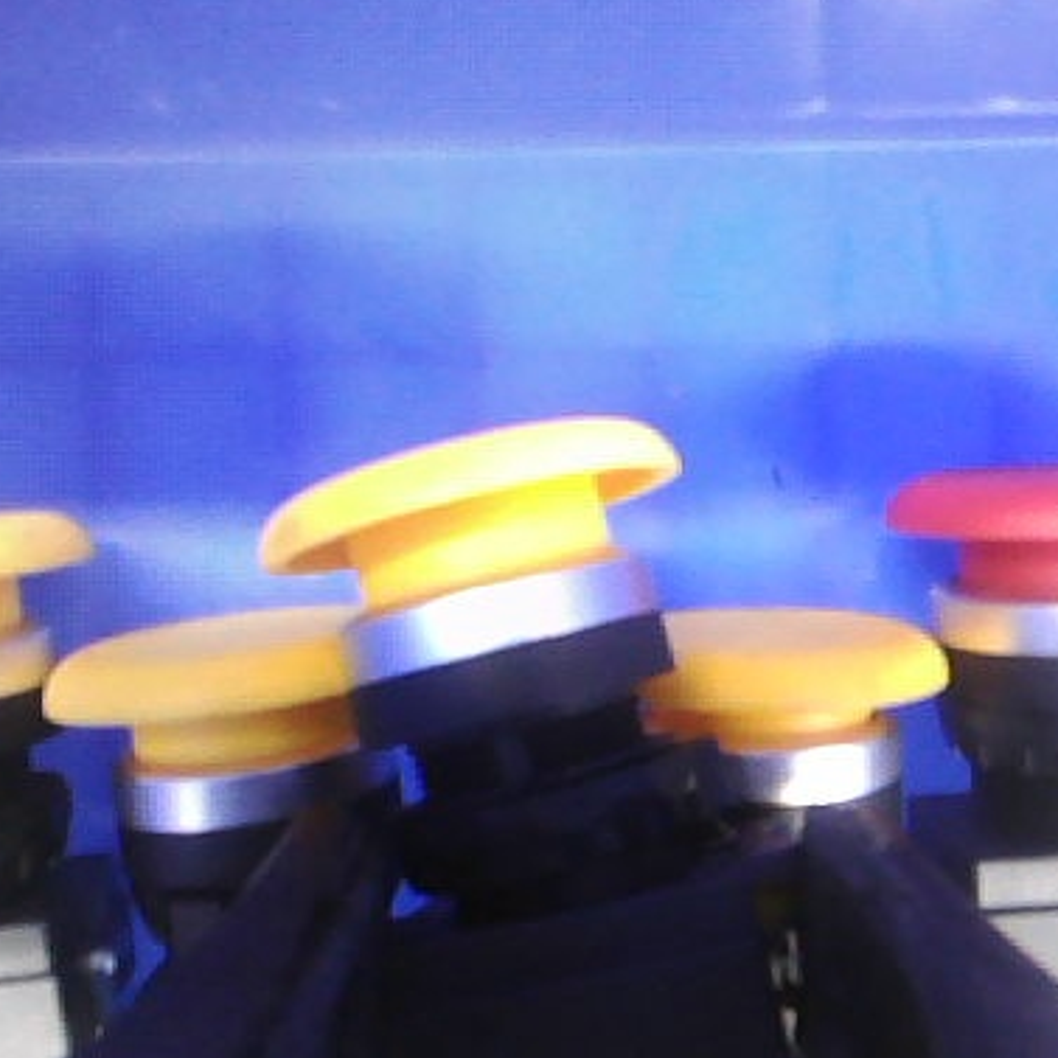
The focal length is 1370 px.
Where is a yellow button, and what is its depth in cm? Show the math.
Pixel: (467, 512)
Endpoints: (262, 562), (677, 463)
Size in the image = sqrt((677 - 262)^2 + (562 - 463)^2) = 427 px
Actual size: about 3.9 cm
Depth = focal length * actual size / size in the image = 1370 * 3.9 / 427 = 12.5 cm
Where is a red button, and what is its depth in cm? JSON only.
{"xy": [1048, 534], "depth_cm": 13.5}
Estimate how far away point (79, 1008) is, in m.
0.139
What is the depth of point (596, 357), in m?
0.167
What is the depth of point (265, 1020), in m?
0.081
